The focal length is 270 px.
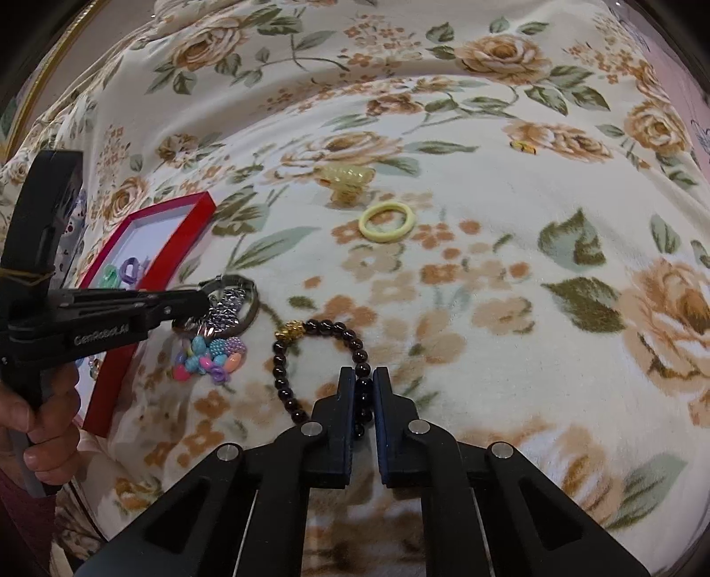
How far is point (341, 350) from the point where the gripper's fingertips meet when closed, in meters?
0.019

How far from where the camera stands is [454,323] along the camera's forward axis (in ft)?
0.429

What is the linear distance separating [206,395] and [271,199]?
0.199 meters

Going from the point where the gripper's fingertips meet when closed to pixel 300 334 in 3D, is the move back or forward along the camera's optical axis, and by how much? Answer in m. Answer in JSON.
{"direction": "forward", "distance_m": 0.021}

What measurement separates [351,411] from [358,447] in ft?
0.090

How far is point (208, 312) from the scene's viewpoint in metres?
0.175

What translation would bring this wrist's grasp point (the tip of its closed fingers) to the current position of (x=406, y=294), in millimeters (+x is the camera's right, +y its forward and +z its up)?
(25, 21, 42)

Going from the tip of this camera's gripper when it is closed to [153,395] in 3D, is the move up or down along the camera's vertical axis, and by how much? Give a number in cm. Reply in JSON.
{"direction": "down", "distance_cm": 3.0}

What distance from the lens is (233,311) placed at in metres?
0.173

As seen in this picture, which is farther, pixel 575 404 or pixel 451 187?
pixel 451 187

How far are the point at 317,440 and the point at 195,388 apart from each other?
11.4cm

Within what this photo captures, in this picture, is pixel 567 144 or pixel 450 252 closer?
pixel 450 252

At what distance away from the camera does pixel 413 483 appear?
65 millimetres

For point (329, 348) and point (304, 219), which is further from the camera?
point (304, 219)

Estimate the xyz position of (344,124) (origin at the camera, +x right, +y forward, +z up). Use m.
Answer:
(-0.021, 0.319, 0.248)

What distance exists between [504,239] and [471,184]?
0.065 meters

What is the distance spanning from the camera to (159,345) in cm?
17.6

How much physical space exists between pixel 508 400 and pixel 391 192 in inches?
6.83

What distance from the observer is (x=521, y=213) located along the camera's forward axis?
162mm

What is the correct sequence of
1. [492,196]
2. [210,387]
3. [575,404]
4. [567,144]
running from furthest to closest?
[567,144] > [492,196] > [210,387] > [575,404]

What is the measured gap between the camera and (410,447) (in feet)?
0.240

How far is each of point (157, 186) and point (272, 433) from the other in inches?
22.56

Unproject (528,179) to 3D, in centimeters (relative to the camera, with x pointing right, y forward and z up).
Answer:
(14.2, 18.1, 10.5)

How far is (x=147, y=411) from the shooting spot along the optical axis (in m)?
0.142

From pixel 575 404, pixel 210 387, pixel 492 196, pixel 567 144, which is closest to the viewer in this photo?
pixel 575 404

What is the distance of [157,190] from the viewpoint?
0.410m

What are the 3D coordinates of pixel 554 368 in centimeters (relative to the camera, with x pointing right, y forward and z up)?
(8.9, 10.0, -2.9)
